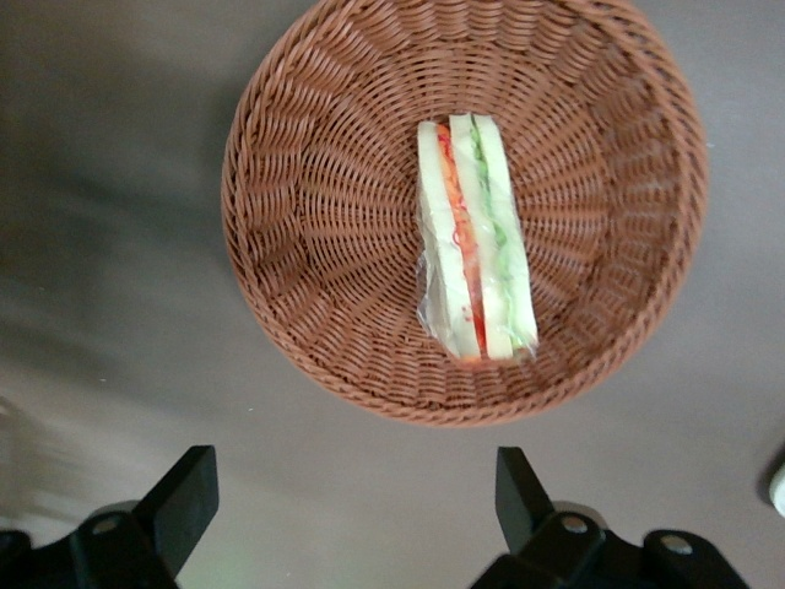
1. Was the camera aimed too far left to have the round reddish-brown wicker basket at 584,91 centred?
yes
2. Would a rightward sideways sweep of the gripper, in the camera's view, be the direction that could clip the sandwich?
yes
